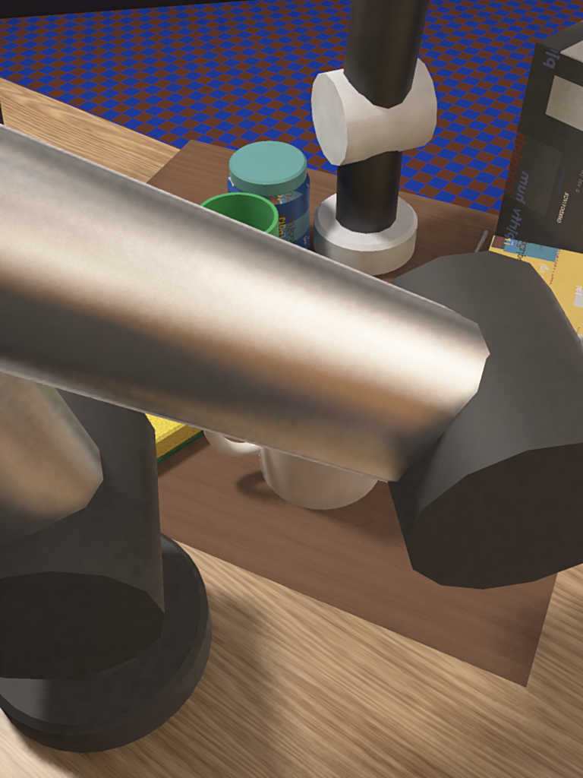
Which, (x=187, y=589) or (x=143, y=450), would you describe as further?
(x=187, y=589)

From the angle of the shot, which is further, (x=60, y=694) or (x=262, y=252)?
(x=60, y=694)

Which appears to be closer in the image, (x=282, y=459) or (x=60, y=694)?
(x=60, y=694)

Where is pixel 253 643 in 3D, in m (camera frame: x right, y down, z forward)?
(-0.023, 0.155, 0.490)

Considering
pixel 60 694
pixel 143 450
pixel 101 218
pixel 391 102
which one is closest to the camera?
pixel 101 218

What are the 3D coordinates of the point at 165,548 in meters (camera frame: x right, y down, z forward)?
(-0.078, 0.098, 0.496)

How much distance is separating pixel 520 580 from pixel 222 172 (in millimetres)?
601

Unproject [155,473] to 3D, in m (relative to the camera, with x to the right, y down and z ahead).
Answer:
(-0.070, 0.044, 0.417)

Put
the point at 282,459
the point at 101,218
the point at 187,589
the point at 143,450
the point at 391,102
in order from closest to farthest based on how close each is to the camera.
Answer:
the point at 101,218, the point at 143,450, the point at 187,589, the point at 282,459, the point at 391,102

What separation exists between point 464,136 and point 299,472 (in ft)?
6.49

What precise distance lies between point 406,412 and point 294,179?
415mm

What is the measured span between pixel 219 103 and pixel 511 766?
7.482 feet

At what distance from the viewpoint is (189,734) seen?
454mm

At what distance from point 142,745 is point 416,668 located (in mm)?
164

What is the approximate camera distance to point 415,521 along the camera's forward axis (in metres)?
0.30

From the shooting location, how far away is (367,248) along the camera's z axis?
2.288ft

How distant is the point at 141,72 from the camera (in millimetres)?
2569

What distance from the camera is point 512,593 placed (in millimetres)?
510

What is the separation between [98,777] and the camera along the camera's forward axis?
43.9 cm

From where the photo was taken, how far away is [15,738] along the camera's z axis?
0.45 meters

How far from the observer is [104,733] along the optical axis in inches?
16.86

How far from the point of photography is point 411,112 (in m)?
0.63

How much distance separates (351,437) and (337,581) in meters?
0.25
